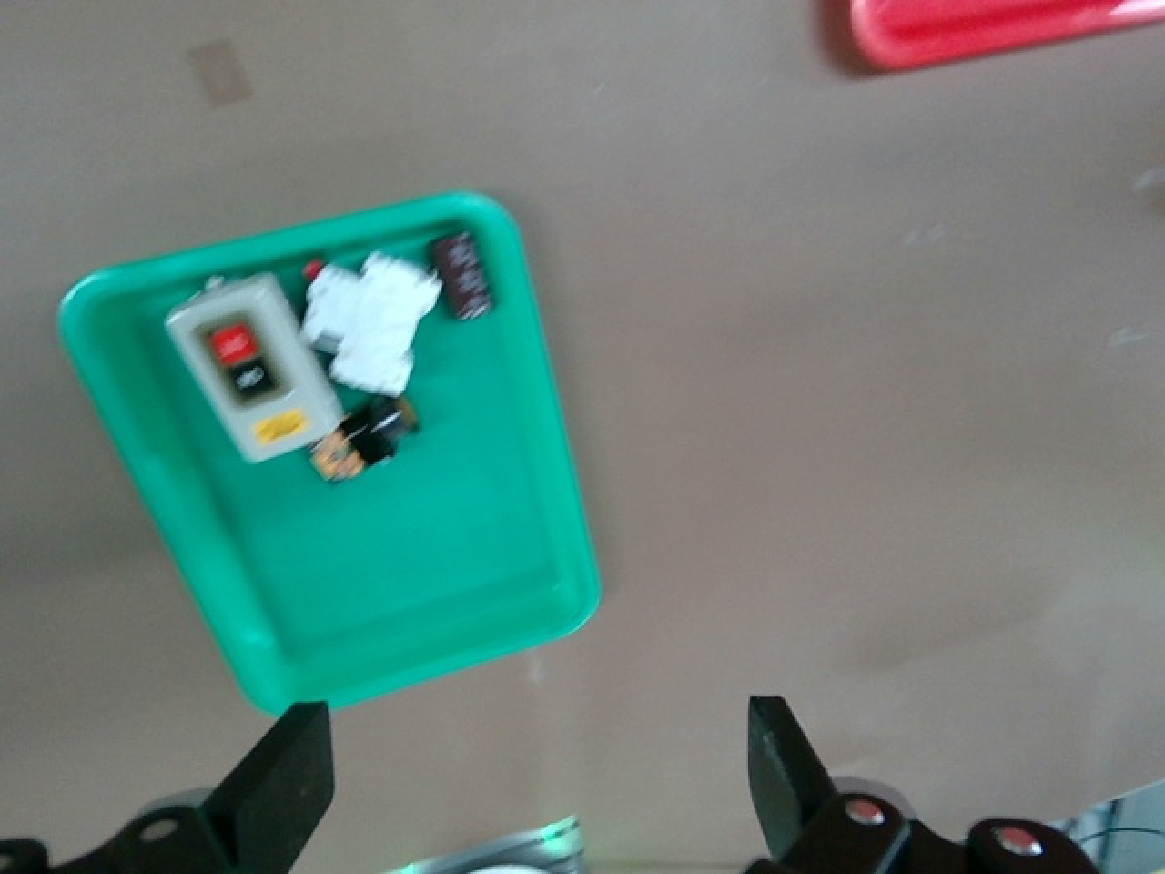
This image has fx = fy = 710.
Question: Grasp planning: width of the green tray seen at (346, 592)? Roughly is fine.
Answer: Close to 26 centimeters.

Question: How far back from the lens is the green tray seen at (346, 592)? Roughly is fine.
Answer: That's 52 centimeters.

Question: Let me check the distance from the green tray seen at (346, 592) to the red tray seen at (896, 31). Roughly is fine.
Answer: Around 54 centimeters, point to point.

